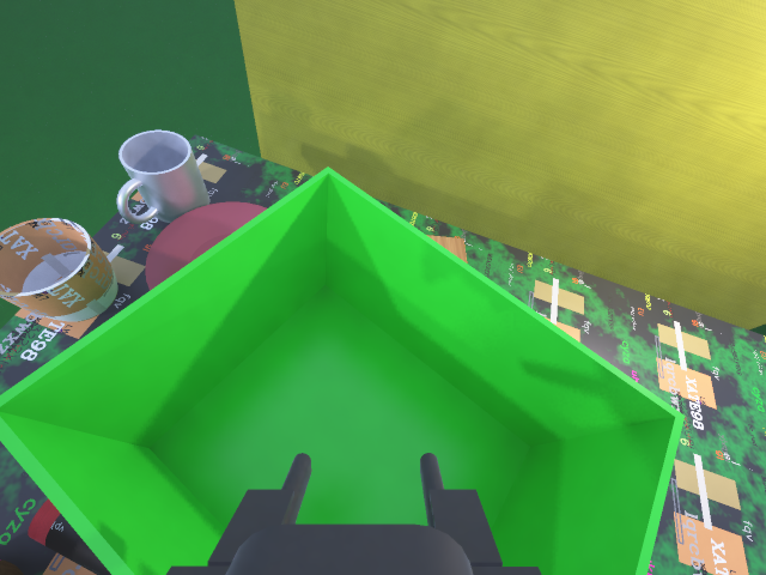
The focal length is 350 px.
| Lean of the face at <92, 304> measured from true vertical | 11 degrees |
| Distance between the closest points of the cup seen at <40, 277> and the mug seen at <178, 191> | 4.2 cm |
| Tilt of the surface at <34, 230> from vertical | 1 degree |
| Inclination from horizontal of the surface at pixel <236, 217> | 27 degrees |
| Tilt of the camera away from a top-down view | 31 degrees |
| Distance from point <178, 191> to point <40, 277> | 16.4 cm |
